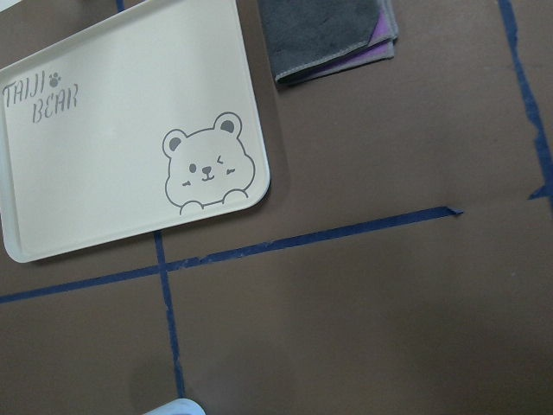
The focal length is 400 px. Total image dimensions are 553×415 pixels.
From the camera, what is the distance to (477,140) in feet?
1.179

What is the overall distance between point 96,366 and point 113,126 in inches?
11.48

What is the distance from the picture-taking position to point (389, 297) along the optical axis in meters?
0.377

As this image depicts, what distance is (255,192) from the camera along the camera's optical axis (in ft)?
1.392

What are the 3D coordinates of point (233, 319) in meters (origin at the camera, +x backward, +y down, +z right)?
(-0.427, 0.121, -0.047)

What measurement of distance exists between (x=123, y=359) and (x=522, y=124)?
19.03 inches

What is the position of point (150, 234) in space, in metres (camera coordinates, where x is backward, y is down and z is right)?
(-0.466, 0.033, -0.148)

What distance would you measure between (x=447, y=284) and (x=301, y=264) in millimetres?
137

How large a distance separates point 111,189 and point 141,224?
0.062 metres

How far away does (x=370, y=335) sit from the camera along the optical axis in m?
0.381

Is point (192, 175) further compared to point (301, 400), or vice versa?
point (192, 175)

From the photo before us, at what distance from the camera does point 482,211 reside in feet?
1.165

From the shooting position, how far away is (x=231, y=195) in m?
0.433

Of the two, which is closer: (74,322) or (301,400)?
(301,400)

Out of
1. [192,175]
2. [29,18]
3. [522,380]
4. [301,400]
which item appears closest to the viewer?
[522,380]

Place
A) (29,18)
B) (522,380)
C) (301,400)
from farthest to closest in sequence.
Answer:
1. (29,18)
2. (301,400)
3. (522,380)

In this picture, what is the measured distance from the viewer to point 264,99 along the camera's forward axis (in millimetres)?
428

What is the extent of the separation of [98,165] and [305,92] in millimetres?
272

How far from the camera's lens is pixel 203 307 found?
0.439m

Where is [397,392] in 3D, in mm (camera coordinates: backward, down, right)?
(-370, 172, 112)

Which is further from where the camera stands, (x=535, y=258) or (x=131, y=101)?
(x=131, y=101)

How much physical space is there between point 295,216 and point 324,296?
0.281ft

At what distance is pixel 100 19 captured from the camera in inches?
19.95
